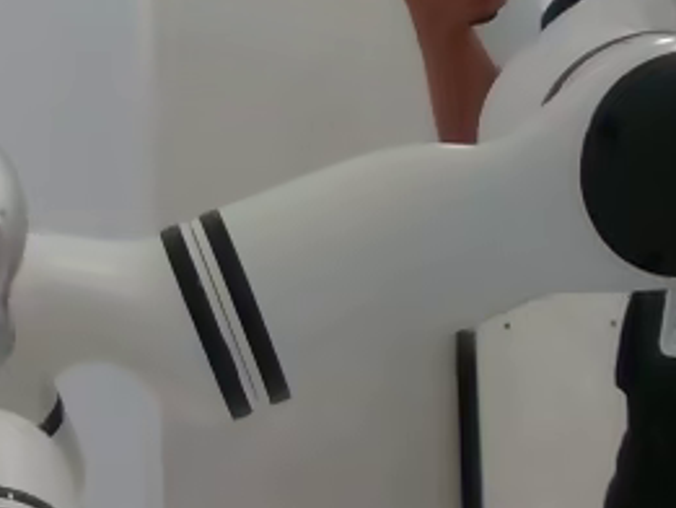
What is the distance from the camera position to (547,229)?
54.8 centimetres

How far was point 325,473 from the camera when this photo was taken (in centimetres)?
173.7

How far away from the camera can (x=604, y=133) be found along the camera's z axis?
20.92 inches

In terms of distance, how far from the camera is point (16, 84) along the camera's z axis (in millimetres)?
793

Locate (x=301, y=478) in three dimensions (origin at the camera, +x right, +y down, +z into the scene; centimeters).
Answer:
(-4.0, 24.6, 173.1)

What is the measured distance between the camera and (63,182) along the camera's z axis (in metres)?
0.79

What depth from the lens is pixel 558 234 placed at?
0.55 metres

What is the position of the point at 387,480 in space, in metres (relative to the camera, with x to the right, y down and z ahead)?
(0.054, 0.252, 1.760)

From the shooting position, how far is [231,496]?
1.71m

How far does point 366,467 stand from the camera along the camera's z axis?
5.752 feet

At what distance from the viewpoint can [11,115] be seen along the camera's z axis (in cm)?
79.4
